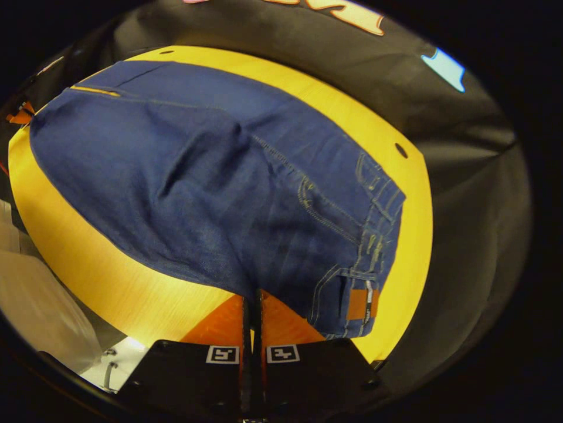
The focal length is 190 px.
Where along the depth axis is point 393,167, counting from the camera (metres)? Round it. Reply in plain English. -> Looks like 0.33 meters.
Now determine: point 322,283 or point 377,245, which is farther from the camera? Reply in plain English. -> That's point 377,245.
How far from the camera would you say point 227,309 is (metres)? Round it. Reply in plain English. -> It's about 0.11 meters away.
Is point 174,345 more distant from the camera than 0.02 meters? Yes or no? -> yes
Find the depth of point 174,92. Measure in metres. Round it. Reply in plain English. -> The camera is 0.20 meters from point 174,92.
Please report the distance between the lens and point 120,107. Measure in metres. Round it. Reply in plain English. -> About 0.16 meters.
